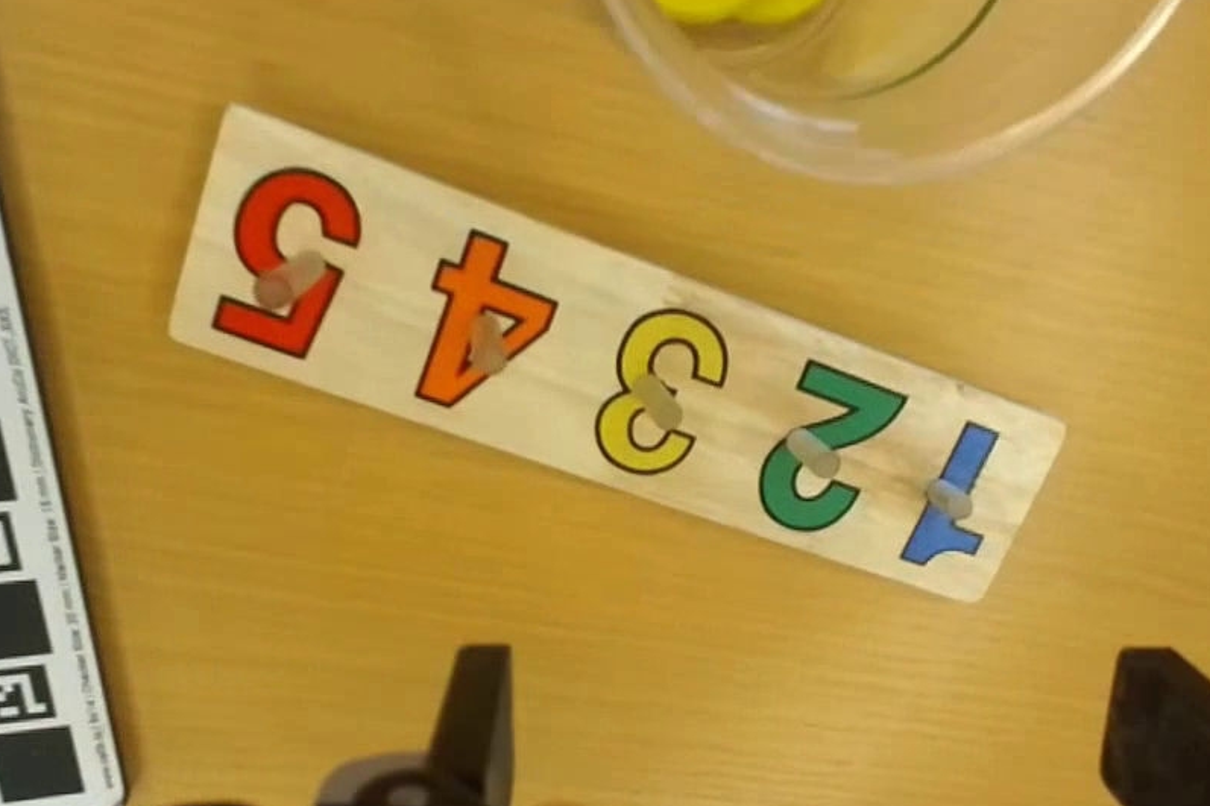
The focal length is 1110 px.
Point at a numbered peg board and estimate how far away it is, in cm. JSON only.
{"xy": [441, 261], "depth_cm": 25.2}
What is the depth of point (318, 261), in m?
0.248
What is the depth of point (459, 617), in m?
0.295
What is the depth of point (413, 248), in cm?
25.1
